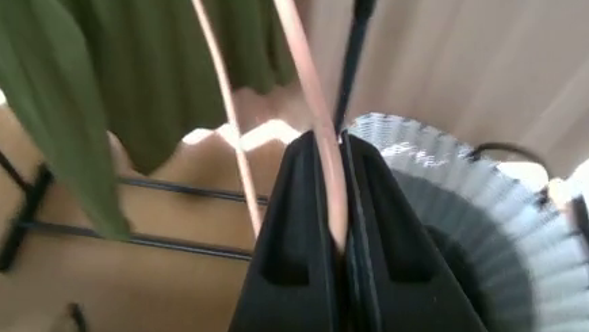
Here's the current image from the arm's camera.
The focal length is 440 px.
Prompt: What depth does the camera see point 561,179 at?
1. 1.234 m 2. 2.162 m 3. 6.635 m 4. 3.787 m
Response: 1. 1.234 m

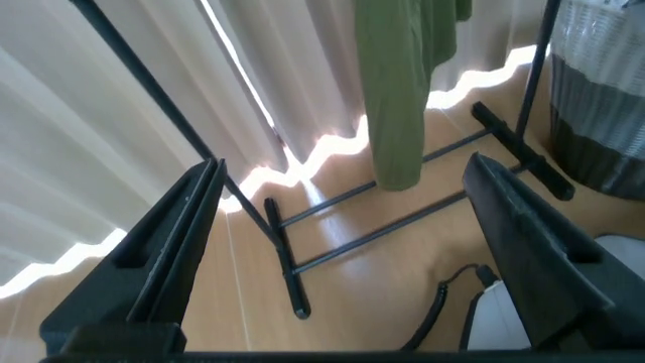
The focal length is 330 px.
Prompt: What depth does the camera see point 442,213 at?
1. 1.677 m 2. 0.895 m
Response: 2. 0.895 m

